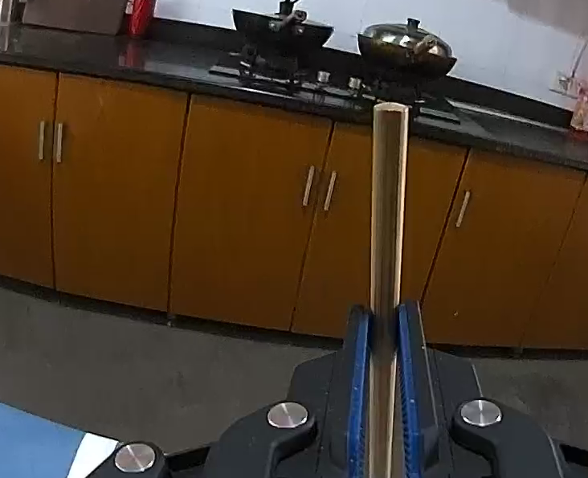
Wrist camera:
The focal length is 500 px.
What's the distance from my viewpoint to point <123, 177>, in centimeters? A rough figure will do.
Approximately 130 centimeters.
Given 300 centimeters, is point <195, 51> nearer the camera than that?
Yes.
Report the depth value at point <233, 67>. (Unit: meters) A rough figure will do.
Approximately 1.41 meters.
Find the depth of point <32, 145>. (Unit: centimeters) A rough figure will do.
Approximately 125 centimeters.
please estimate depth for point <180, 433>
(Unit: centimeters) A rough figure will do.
Approximately 115 centimeters.
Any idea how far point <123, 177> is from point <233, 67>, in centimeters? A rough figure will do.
Approximately 46 centimeters.
